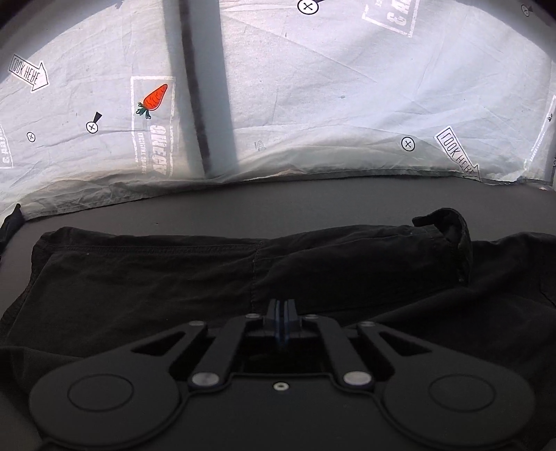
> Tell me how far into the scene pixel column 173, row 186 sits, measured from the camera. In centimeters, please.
I'd estimate 40.4 cm.
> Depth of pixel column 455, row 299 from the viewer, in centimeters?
Estimated at 17.2 cm.
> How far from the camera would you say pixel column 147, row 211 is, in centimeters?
It's roughly 37.9 cm from the lens.
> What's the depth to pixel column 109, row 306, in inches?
I'd say 8.4 in.
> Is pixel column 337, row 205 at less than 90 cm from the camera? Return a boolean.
true
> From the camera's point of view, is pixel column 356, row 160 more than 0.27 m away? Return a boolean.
true
